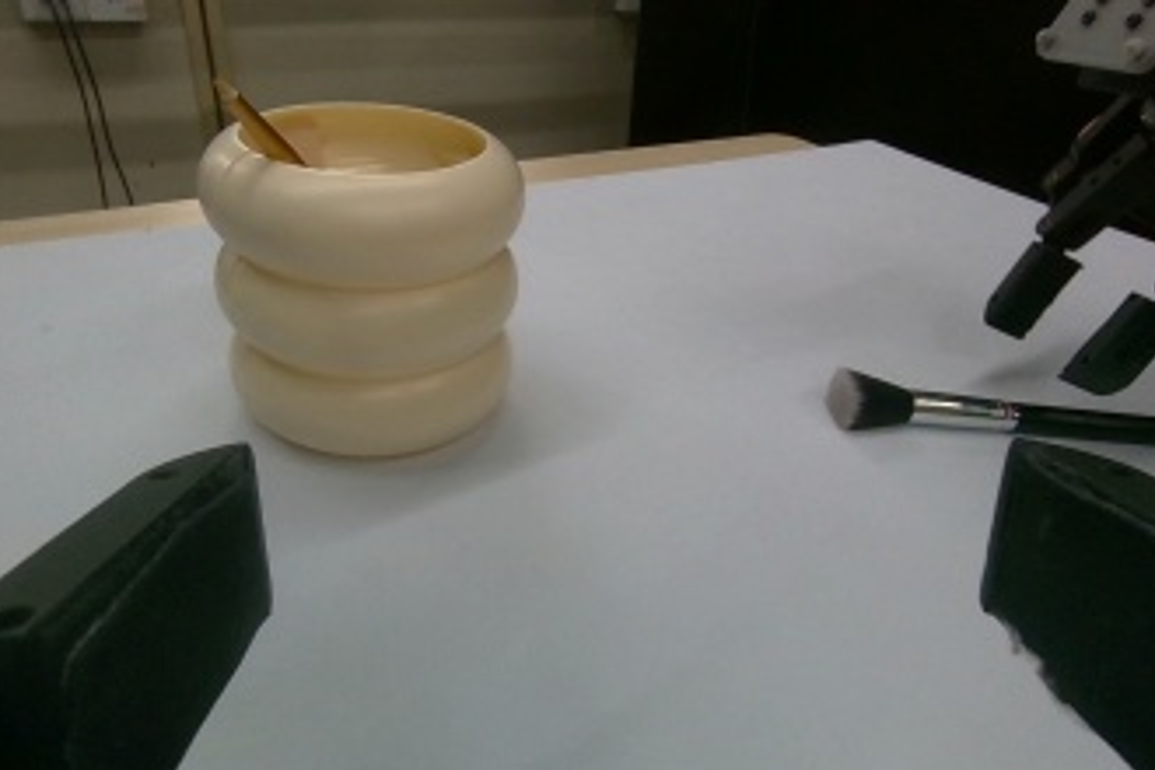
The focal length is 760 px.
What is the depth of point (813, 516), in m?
0.262
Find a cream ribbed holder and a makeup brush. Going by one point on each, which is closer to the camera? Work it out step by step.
Cream ribbed holder: pixel (365, 278), depth ≈ 22.0 cm
Makeup brush: pixel (873, 404), depth ≈ 30.2 cm
Comparison: 22.0 < 30.2
Answer: cream ribbed holder
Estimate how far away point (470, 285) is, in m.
0.244
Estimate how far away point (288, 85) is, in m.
1.417
